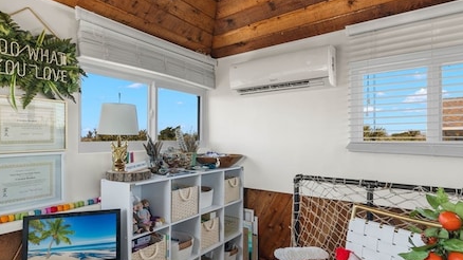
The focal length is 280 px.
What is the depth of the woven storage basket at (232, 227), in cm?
277.0
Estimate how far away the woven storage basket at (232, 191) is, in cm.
267.6
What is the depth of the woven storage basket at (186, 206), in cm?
215.6
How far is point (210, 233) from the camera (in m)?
2.38
